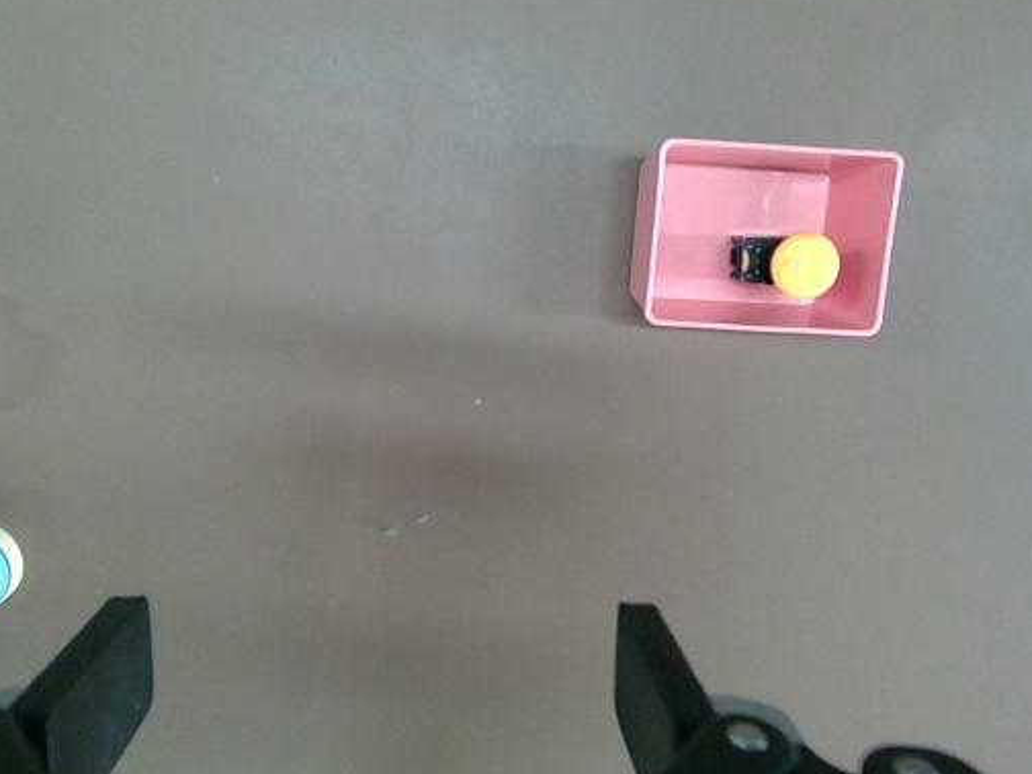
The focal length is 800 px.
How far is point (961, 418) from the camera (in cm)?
56.1
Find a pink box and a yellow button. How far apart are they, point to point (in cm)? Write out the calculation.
Pink box: at (654, 242), depth ≈ 46.7 cm
Yellow button: at (801, 265), depth ≈ 45.7 cm
Difference in the image plane ≈ 8.4 cm
Depth difference = 46.7 - 45.7 = 1.0 cm
Total distance = sqrt(difference in the image plane^2 + depth difference^2) = sqrt(8.4^2 + 1.0^2) = 8.5 cm
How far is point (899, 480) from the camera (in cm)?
56.7
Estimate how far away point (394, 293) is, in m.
0.538
